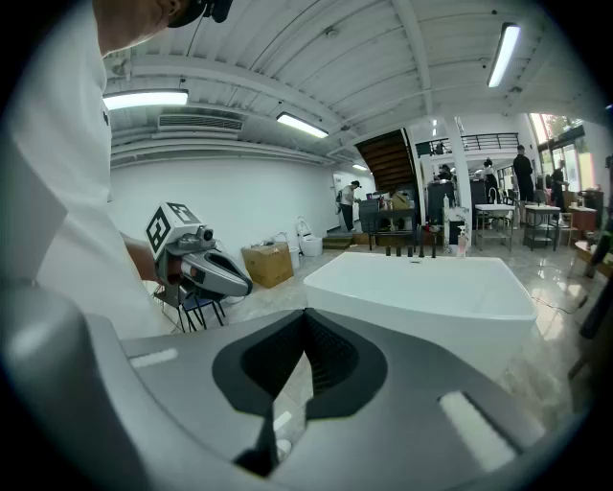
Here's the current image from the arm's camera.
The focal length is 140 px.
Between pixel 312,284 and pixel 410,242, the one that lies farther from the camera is pixel 410,242.
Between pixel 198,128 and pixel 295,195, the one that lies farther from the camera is pixel 295,195.
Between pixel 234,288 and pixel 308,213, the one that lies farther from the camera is pixel 308,213.
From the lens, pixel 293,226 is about 3.69 m away.
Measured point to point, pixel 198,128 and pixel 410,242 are 4.51 m apart.
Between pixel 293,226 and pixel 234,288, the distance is 3.54 m.
